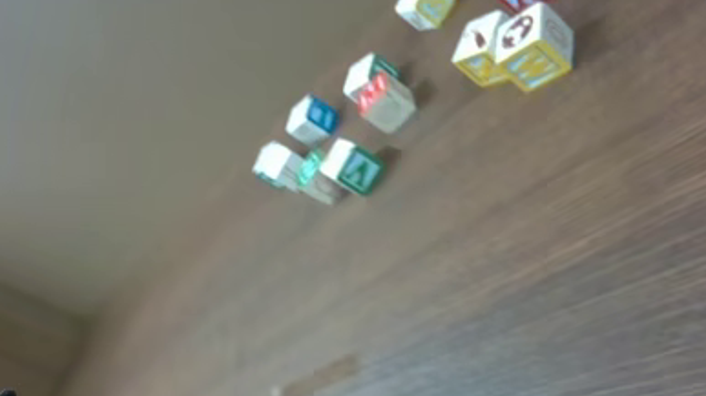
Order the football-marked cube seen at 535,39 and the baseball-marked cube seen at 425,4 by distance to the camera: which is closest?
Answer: The football-marked cube.
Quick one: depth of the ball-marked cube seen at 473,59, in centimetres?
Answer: 35.4 centimetres.
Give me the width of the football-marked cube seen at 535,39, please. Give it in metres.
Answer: 0.043 metres.
